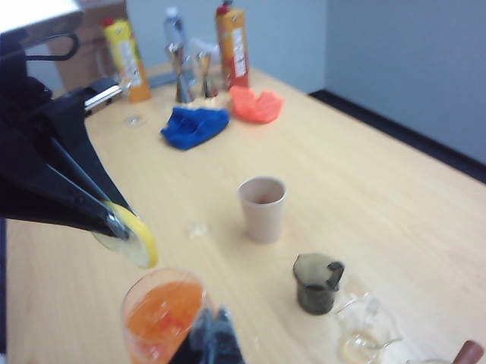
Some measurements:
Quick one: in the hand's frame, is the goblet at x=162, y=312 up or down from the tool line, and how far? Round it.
15 centimeters down
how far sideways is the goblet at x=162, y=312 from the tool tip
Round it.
6 centimeters left
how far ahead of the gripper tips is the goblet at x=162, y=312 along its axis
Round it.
12 centimeters
